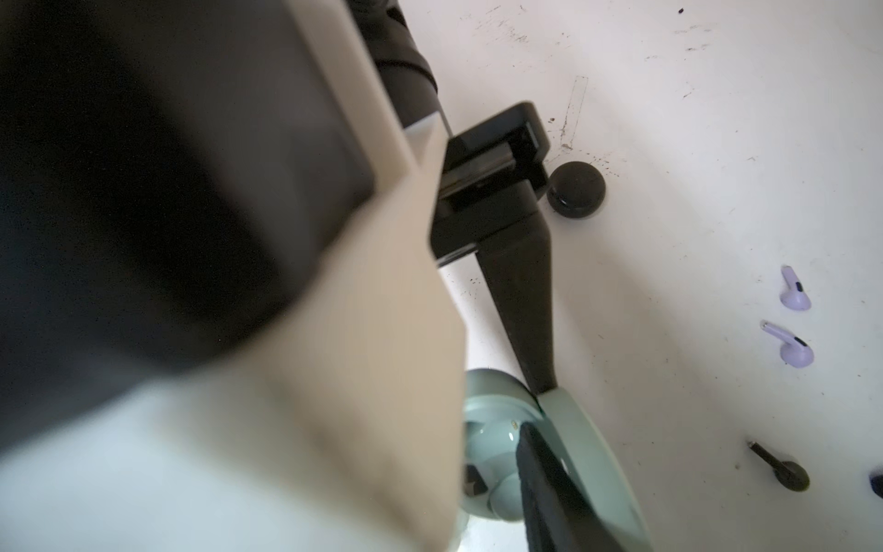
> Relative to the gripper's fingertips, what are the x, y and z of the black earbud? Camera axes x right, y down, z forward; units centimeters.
21.8, 7.5, 10.9
